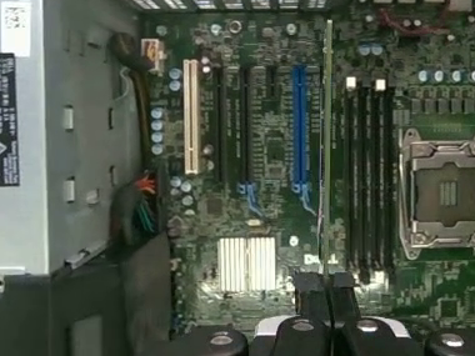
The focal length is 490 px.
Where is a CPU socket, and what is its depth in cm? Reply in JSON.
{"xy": [450, 209], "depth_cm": 38.6}
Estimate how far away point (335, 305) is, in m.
0.128
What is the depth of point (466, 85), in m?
0.387
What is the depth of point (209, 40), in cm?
38.2
